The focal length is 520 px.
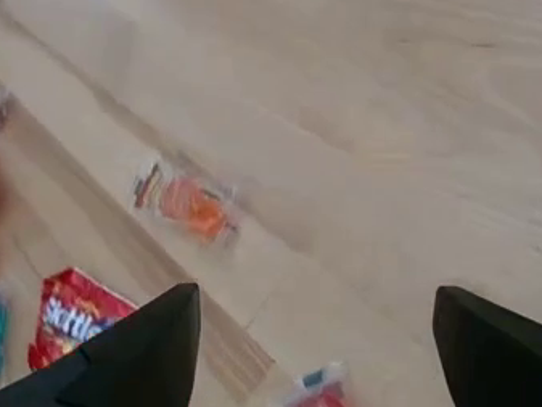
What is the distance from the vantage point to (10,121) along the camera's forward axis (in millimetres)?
390

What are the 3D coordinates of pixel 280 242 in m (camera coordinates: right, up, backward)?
(0.004, -0.018, -0.244)

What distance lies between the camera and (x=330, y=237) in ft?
0.761

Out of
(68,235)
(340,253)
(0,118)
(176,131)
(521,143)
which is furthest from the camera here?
(0,118)

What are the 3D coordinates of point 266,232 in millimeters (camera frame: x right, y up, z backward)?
(-2, -14, -250)

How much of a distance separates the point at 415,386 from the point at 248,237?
103 mm

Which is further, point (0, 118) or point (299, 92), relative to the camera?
point (0, 118)

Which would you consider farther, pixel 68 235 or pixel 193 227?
pixel 68 235

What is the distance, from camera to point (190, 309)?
93mm

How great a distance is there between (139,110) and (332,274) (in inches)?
6.59

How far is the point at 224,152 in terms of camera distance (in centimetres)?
27.7

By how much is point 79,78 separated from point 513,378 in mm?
348

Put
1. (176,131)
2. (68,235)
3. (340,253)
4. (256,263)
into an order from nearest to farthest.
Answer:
(340,253), (256,263), (176,131), (68,235)

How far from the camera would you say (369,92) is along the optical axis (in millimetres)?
242

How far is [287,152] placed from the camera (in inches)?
10.09

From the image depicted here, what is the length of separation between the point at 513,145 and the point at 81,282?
233 millimetres

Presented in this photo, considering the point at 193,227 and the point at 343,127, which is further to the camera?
the point at 193,227

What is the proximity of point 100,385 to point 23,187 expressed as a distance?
0.336 meters

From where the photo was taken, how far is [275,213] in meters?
0.250

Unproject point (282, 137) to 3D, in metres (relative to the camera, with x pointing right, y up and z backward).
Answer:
(0.006, 0.033, -0.260)

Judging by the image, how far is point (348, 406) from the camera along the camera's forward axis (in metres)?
0.208

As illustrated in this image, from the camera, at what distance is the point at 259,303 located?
0.793ft

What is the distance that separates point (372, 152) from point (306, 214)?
4.1 cm
